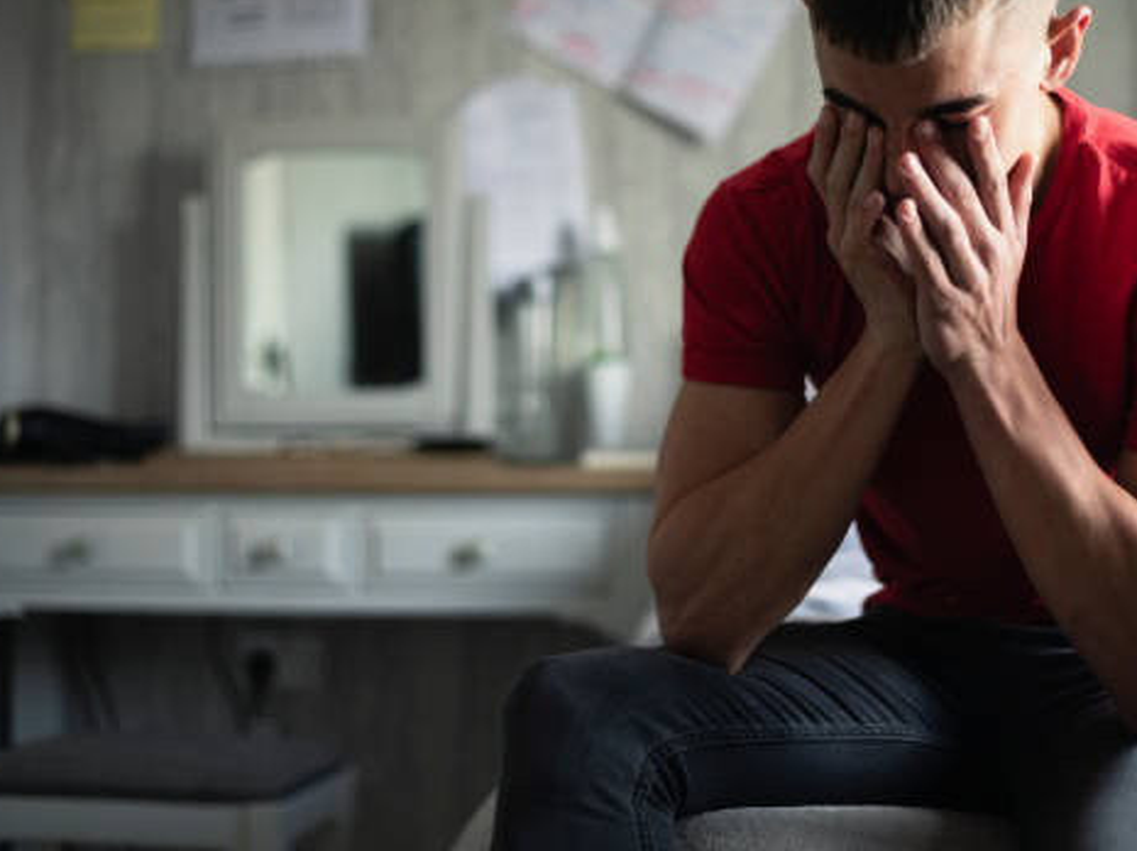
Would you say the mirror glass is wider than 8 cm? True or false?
true

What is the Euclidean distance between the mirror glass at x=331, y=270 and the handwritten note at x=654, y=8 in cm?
47

